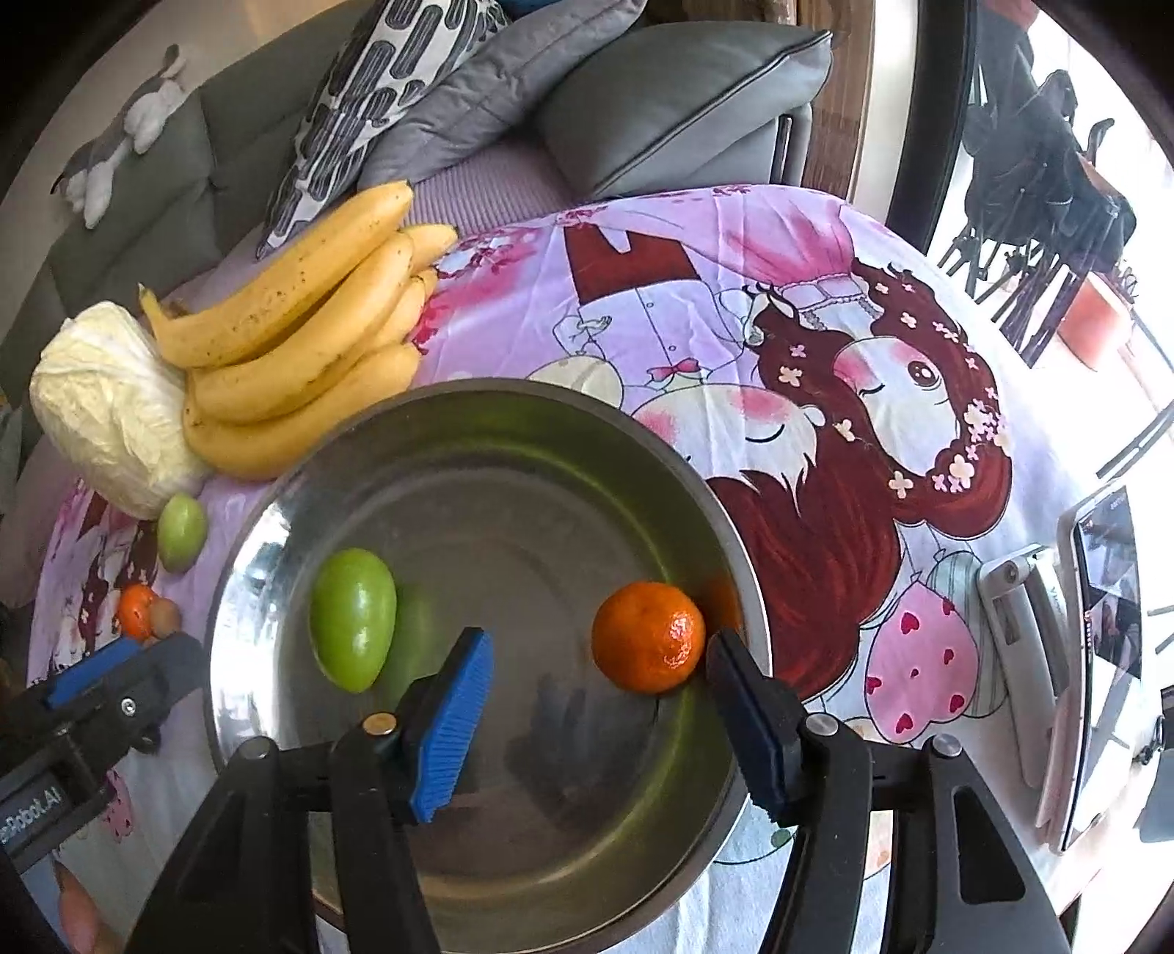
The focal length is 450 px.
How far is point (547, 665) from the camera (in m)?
0.164
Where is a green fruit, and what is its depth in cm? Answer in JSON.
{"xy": [352, 621], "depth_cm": 14.7}
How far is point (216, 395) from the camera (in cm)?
18.3
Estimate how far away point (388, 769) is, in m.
0.065
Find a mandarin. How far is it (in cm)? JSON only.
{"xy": [648, 637], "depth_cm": 13.3}
